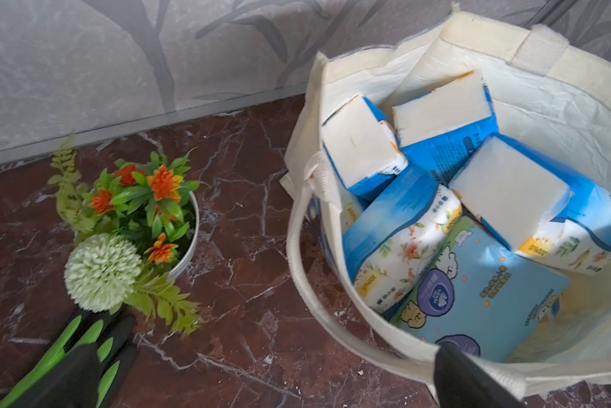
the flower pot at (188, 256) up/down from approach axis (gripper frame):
Down 15 cm
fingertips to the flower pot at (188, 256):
29 cm
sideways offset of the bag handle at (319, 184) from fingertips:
Right 4 cm
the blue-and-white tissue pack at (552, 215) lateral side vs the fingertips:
Right
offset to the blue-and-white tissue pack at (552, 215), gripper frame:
Right 22 cm / down 5 cm / forward 16 cm
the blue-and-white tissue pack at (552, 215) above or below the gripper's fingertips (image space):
Above
